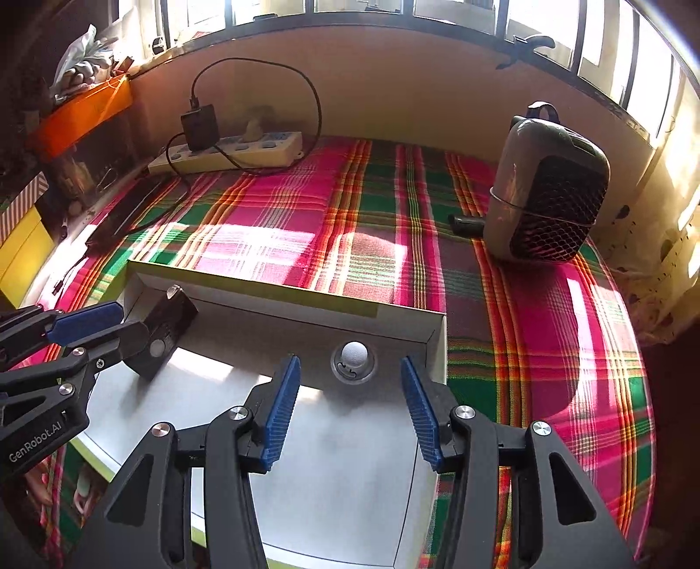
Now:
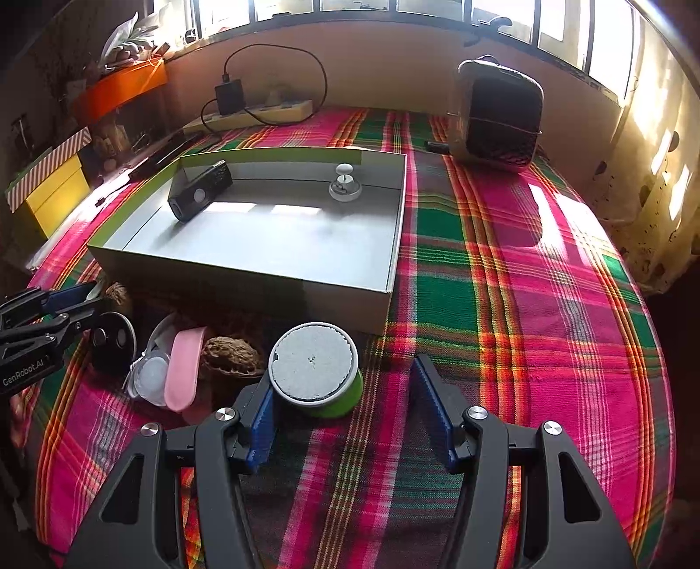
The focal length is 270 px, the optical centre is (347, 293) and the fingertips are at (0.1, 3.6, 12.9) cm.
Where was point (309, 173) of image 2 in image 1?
[303, 316]
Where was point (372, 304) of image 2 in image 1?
out of view
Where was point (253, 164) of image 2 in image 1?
[219, 292]
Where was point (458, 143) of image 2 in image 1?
[499, 237]
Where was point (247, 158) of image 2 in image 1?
[210, 284]
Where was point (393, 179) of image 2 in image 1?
[420, 334]
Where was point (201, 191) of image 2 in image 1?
[159, 342]
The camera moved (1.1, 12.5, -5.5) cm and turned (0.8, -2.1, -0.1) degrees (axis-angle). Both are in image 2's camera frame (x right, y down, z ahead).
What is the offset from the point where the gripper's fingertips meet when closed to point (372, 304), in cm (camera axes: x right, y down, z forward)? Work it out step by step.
Match in image 1: out of view, so can't triangulate
Depth: about 11.6 cm
Right of the camera = (x - centre x) * depth / focal length = (372 - 347) * 11.6 / 270 = 1.1 cm
Down from the camera = (y - centre y) * depth / focal length = (304 - 293) * 11.6 / 270 = 0.5 cm
Offset = (right, down, depth) - fingertips = (1.1, 0.5, 11.6) - (0.1, 3.6, 12.9) = (1.0, -3.1, -1.3) cm
Between the fingers? no
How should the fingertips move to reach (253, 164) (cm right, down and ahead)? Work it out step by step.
Match in image 1: (219, 292)
Lens distortion: too large to triangulate
Depth: about 22.7 cm
Right of the camera: about -9.1 cm
Down from the camera: about -12.4 cm
Offset = (right, down, depth) - fingertips = (-9.1, -12.4, 22.7) - (0.1, 3.6, 12.9) = (-9.2, -16.0, 9.8) cm
Between the fingers? no
